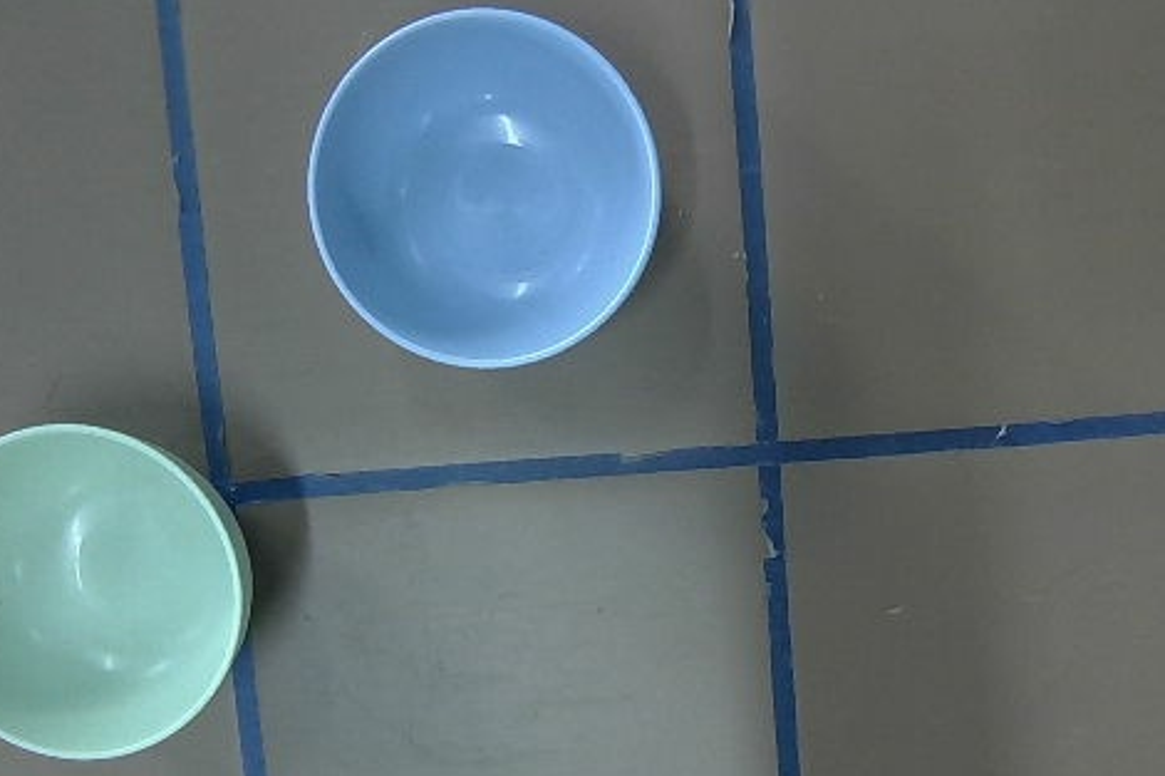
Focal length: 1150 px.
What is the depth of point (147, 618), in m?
0.505
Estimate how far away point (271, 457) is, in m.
0.508
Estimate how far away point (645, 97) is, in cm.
48.8
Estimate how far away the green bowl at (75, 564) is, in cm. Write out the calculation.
Real span ~ 13.0 cm
Edge pixels: (2, 735), (148, 445)
Span in the image = sqrt((148 - 2)**2 + (735 - 445)**2) = 325 px
Distance = focal length * real span / span in the image = 1150 * 13.0 / 325 = 46.0 cm
